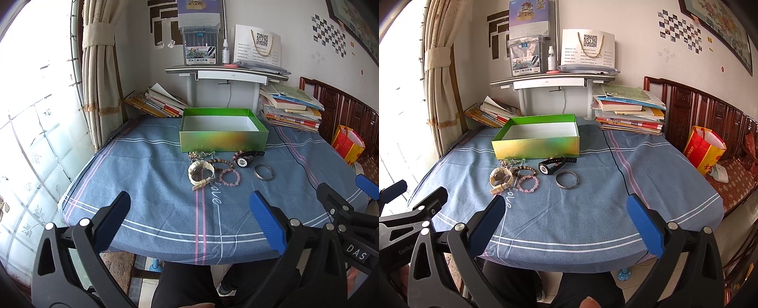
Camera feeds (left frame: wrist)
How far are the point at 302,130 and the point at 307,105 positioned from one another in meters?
0.126

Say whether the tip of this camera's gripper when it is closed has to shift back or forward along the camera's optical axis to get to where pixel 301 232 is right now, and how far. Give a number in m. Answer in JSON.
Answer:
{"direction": "back", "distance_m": 0.078}

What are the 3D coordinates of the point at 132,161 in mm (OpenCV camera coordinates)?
(-175, 34, 426)

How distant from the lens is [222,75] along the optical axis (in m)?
0.428

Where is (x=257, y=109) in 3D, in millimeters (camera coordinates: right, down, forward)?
(366, -217, 694)

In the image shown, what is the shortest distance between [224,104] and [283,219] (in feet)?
2.551

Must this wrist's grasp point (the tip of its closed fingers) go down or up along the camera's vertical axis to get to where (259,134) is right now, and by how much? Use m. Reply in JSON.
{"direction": "up", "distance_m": 0.083}

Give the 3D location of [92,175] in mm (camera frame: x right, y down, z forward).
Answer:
(-296, 77, 372)

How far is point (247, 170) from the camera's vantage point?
1.227 ft

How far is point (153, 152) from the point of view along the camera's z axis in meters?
0.456

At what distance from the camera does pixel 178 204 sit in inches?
11.73

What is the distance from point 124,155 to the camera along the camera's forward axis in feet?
1.475

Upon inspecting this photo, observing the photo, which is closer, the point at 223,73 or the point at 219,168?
the point at 219,168

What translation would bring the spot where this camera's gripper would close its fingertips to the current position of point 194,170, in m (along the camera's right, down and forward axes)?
(0.013, 0.015, 0.219)

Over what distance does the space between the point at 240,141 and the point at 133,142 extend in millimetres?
371

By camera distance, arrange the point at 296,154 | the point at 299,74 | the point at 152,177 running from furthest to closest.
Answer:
the point at 299,74 → the point at 296,154 → the point at 152,177

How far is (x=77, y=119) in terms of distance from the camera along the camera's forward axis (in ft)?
1.470

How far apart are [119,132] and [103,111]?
0.145m

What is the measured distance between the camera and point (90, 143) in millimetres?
509

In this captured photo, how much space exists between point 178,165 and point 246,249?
279 mm

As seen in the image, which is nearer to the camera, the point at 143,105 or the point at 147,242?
the point at 147,242

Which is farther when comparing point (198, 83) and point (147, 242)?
point (198, 83)

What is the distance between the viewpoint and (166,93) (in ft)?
1.933

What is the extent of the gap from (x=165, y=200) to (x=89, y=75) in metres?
0.456

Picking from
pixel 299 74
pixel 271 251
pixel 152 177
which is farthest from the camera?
pixel 299 74

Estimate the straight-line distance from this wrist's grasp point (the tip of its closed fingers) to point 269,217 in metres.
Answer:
0.076

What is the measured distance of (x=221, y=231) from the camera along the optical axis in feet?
0.788
